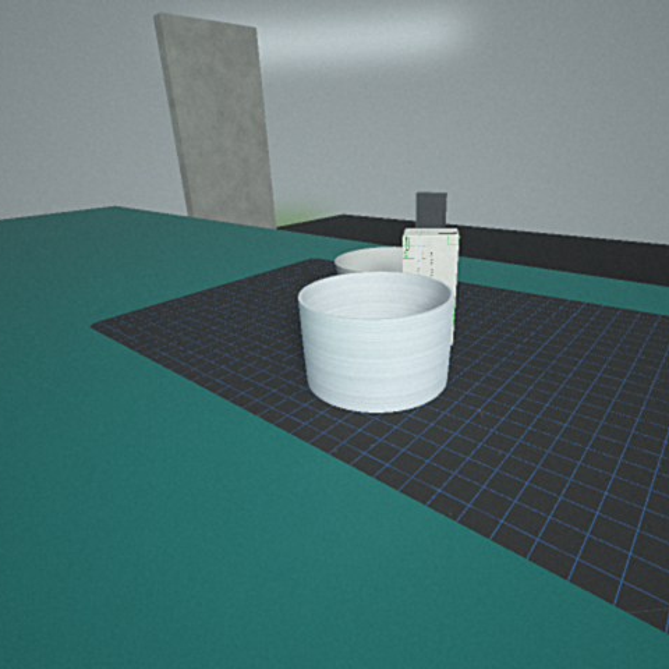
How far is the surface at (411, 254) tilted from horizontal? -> Around 90 deg.
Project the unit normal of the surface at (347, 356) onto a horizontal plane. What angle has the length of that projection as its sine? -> Around 89 deg.
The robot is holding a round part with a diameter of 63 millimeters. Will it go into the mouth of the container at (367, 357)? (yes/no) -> Yes.
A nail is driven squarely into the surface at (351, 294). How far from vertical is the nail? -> Around 89 deg.
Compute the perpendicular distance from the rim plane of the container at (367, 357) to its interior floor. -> Around 64 millimeters.
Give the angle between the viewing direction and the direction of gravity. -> Around 67 deg.
